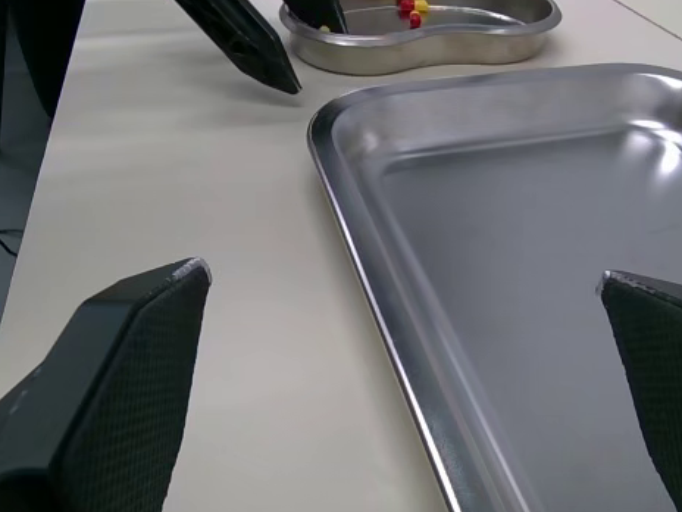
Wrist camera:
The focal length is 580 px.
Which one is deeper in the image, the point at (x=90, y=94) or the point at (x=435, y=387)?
The point at (x=90, y=94).
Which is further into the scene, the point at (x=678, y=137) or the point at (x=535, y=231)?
The point at (x=678, y=137).
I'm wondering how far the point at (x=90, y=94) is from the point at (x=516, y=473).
~281 mm.
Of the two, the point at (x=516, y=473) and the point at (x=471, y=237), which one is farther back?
The point at (x=471, y=237).
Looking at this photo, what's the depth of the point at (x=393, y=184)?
~247 mm.
